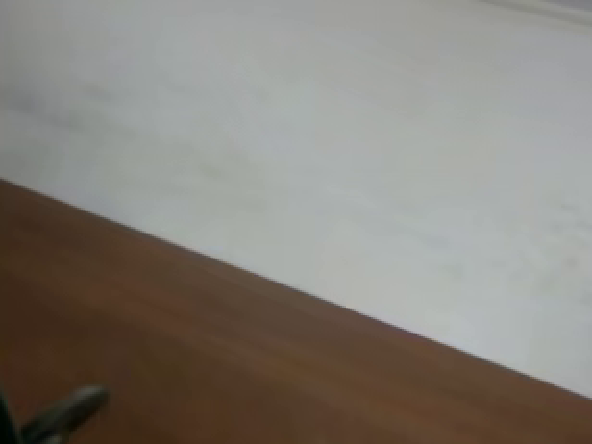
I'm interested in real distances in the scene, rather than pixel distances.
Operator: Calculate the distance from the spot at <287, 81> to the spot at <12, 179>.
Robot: 458 millimetres
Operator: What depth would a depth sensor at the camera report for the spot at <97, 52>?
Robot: 720 millimetres
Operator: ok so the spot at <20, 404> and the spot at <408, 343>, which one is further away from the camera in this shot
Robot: the spot at <408, 343>
